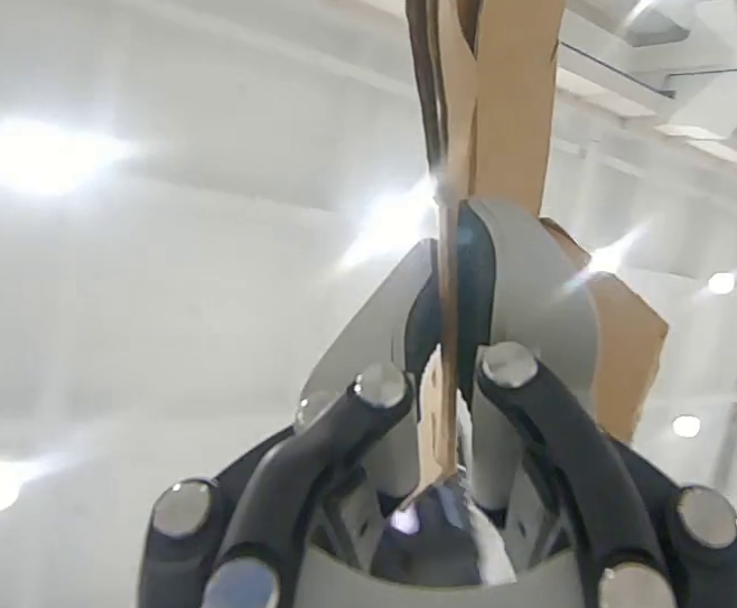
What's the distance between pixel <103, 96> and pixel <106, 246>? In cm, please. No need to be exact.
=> 93 centimetres
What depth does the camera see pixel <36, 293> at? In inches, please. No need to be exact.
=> 138 inches
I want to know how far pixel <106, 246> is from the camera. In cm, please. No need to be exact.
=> 357 centimetres
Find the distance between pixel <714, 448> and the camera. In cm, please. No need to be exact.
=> 567 centimetres
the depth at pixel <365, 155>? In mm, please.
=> 3976 millimetres
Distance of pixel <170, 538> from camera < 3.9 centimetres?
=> no
